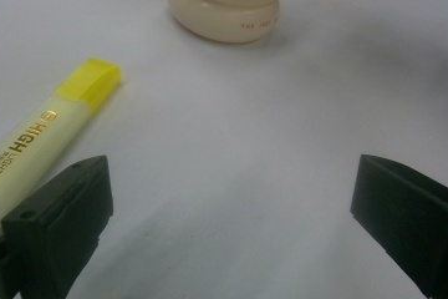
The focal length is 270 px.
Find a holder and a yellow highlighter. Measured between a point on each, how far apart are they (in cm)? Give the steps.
Holder: at (224, 19), depth ≈ 21.4 cm
Yellow highlighter: at (29, 146), depth ≈ 12.7 cm
Difference in the image plane ≈ 14.2 cm
Depth difference = 21.4 - 12.7 = 8.7 cm
Distance = sqrt(difference in the image plane^2 + depth difference^2) = sqrt(14.2^2 + 8.7^2) = 16.7 cm
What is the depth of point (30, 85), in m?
0.170
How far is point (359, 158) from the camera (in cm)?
17.8
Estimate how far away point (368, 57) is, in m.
0.265
